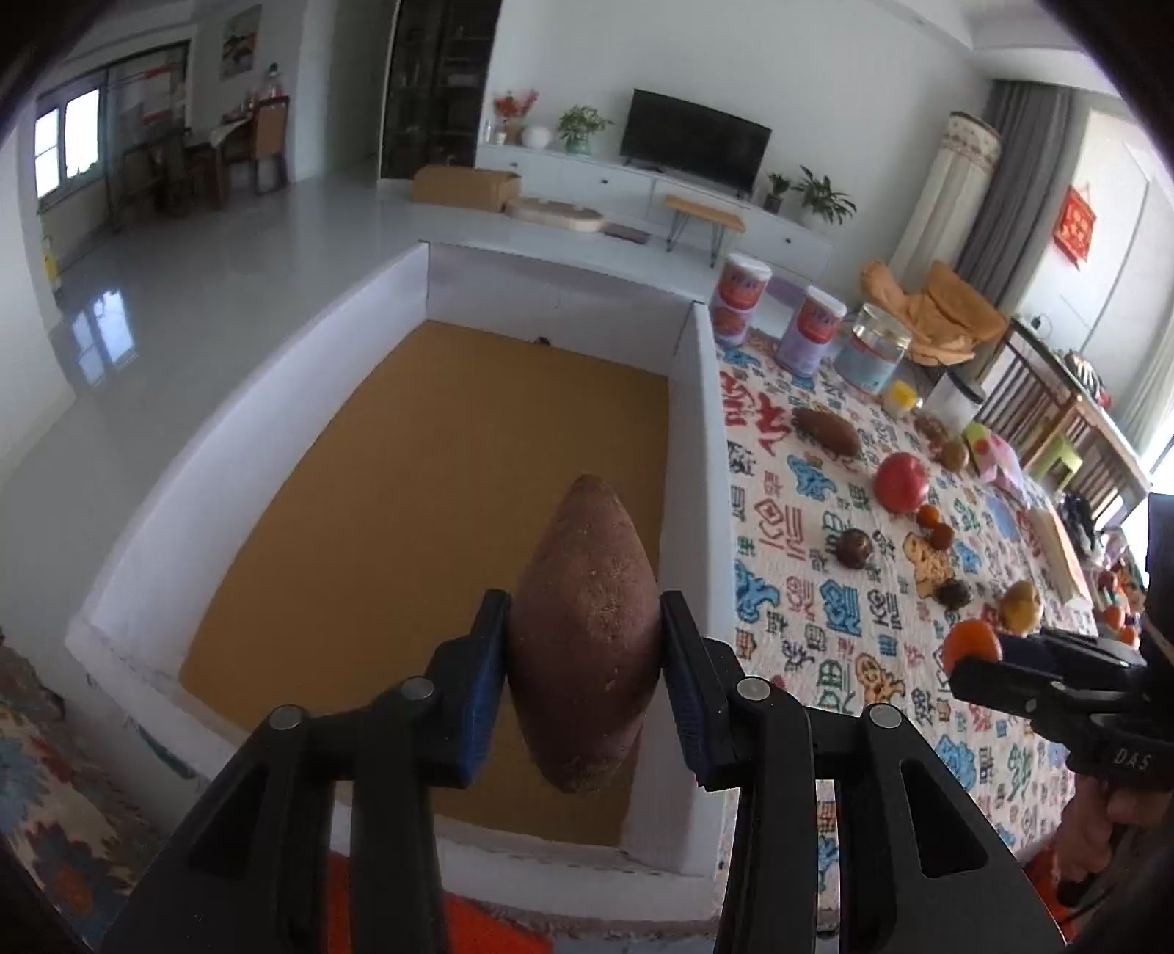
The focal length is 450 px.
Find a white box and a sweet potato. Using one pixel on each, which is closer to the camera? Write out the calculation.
White box: at (558, 283), depth ≈ 42.5 cm
Sweet potato: at (585, 632), depth ≈ 8.0 cm
Depths: 8.0 < 42.5
Answer: sweet potato
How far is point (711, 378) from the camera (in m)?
0.322
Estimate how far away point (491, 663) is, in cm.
8.0
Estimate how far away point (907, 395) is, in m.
0.546
